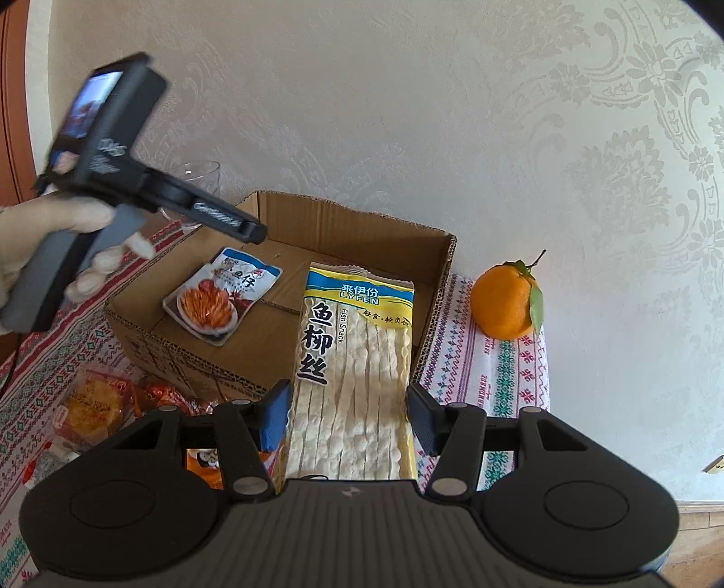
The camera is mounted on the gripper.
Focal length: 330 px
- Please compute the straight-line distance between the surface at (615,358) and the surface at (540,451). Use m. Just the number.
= 0.507
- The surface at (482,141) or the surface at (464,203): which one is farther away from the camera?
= surface at (464,203)
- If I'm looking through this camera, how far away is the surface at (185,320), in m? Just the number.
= 0.291
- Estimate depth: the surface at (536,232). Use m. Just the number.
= 0.361
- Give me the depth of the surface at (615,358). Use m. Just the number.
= 0.408
